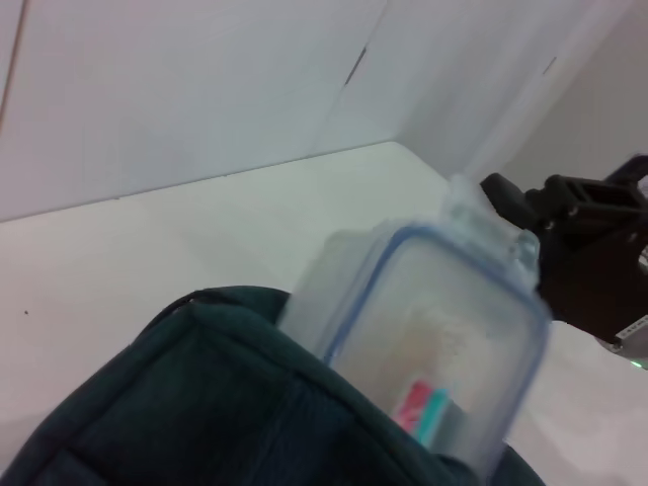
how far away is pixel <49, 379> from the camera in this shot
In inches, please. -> 14 inches
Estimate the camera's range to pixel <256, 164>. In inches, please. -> 25 inches
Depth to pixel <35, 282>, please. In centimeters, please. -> 41 centimeters
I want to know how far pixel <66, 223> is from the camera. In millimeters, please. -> 459 millimeters
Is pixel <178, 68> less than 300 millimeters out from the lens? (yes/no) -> no
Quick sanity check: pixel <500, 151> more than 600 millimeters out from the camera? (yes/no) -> yes
